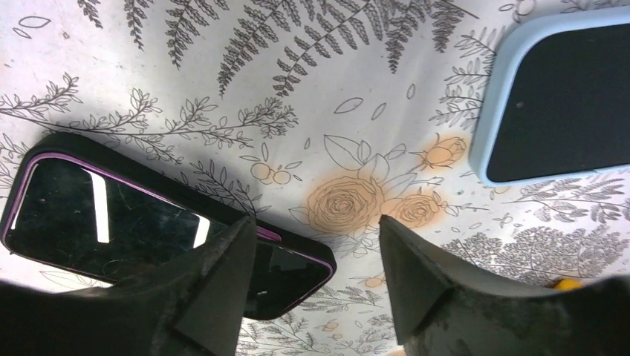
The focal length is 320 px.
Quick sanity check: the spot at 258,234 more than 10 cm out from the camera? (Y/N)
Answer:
Y
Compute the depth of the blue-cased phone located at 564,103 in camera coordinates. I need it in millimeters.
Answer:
It's roughly 130 mm from the lens.
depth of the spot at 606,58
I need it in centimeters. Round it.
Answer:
Close to 12 cm.
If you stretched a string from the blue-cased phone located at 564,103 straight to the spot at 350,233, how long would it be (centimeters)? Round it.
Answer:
About 12 cm.
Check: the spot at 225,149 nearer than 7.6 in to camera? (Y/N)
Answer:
Y
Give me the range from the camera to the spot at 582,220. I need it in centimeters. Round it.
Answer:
That's 20 cm.
